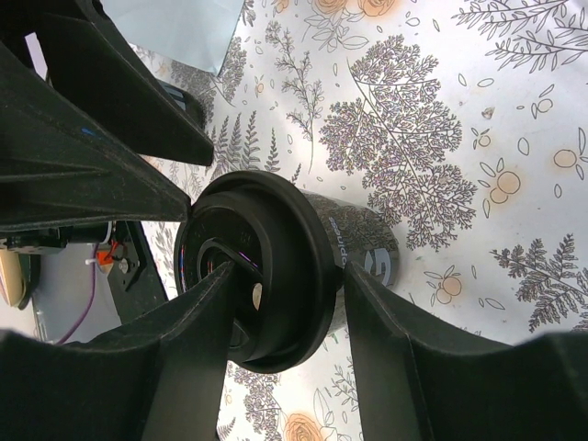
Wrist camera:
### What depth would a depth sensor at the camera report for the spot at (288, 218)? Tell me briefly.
I'd estimate 14.1 cm.

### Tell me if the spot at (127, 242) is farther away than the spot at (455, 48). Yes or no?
yes

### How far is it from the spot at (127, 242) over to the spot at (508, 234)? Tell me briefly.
Approximately 43.3 cm.

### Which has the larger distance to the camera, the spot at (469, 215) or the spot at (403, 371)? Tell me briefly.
The spot at (469, 215), it's more distant.

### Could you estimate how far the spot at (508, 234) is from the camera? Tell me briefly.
It's 17.5 cm away.

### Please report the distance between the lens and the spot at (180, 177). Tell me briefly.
The camera is 38.4 cm from the spot at (180, 177).

